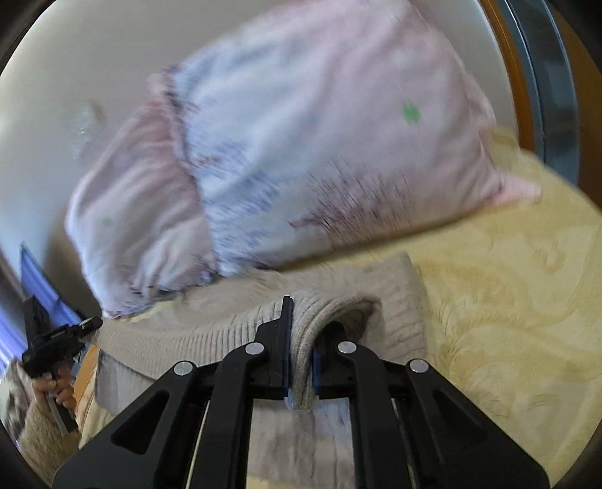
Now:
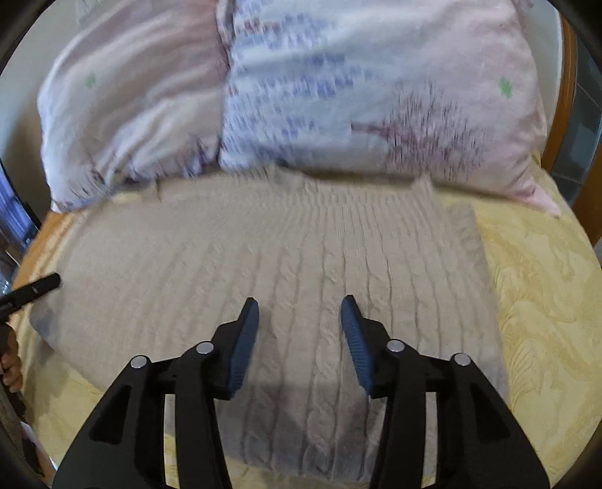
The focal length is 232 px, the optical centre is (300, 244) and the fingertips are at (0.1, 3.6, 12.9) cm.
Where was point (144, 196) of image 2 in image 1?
[175, 301]
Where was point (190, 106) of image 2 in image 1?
[186, 232]
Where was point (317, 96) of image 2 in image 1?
[259, 210]
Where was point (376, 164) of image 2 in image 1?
[326, 244]
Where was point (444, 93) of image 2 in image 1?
[349, 163]
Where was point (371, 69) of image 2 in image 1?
[286, 174]
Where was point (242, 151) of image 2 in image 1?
[230, 262]
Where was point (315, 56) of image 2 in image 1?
[246, 179]
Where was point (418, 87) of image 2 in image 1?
[326, 171]
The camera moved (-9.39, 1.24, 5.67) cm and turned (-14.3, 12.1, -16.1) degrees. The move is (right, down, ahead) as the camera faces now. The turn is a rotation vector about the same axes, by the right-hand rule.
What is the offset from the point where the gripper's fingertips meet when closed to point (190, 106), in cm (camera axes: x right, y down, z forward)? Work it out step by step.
Same point in image 1: (186, 232)
Lens distortion: too large to triangulate
Depth: about 22.4 cm
Right of the camera: about -13.5 cm
Down from the camera: about -17.1 cm
Offset = (right, down, depth) - fingertips = (-13.5, -17.1, 22.4) - (0.1, 3.6, 12.9) = (-13.6, -20.7, 9.5) cm
If I closed now, would that point be between the fingertips? no
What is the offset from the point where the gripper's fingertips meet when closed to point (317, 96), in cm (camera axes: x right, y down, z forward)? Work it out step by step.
Same point in image 1: (259, 210)
Lens distortion: noticeable, but triangulation still works here
Without the rotation = (259, 210) rotated by (14.3, -12.1, 16.1) degrees = (222, 124)
Disparity in x = 222 - 317 = -95 px
Pixels from centre = 222 - 300 = -78 px
Depth = (focal length * move right - pixels from centre * move ahead) / disparity = (232 * (-9.39) - (-78) * 5.67) / (-95) = (-2178.48 - (-442.26)) / (-95) = -1736.22 / (-95) = 18.3 cm
Right of the camera: about 1.6 cm
Down from the camera: about -13.8 cm
Offset = (right, down, depth) - fingertips = (1.6, -13.8, 18.3) - (0.1, 3.6, 12.9) = (1.5, -17.4, 5.4) cm
If I closed now, would that point be between the fingertips? no
